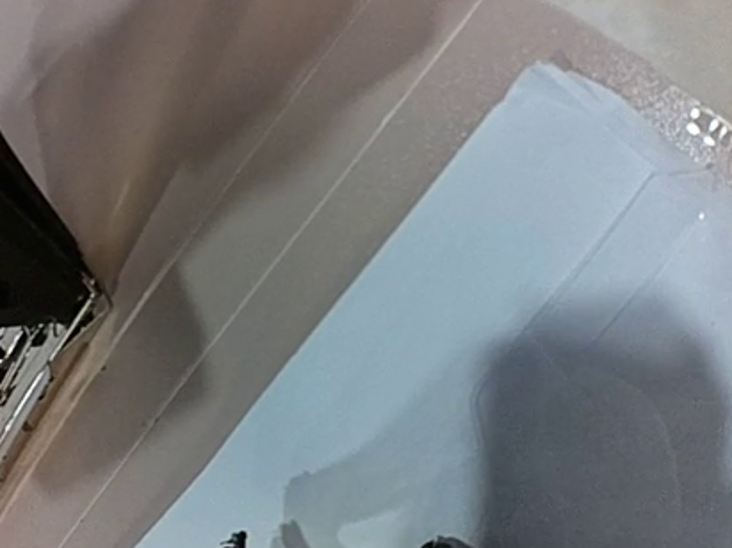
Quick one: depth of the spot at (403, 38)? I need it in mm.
113 millimetres
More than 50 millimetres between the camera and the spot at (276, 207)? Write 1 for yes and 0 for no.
1
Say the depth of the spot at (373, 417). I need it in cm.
10.6 centimetres
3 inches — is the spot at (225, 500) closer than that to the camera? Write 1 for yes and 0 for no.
0
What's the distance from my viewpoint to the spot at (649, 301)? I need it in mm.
91 millimetres
